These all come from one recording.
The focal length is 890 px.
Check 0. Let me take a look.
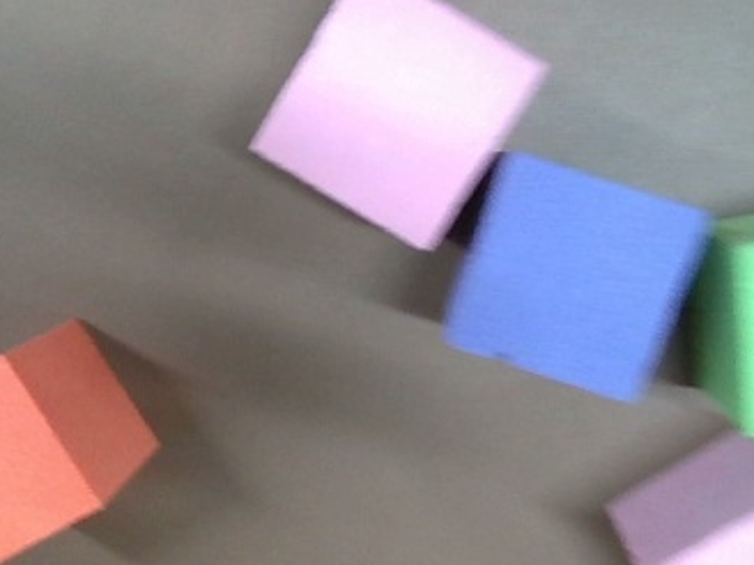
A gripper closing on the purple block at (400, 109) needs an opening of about 6.0cm.
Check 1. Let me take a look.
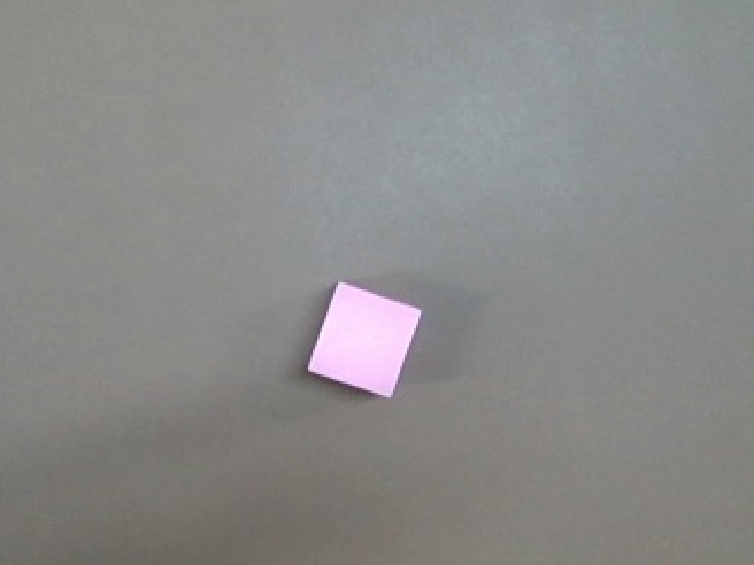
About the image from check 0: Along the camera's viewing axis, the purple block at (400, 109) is 25.4cm out.
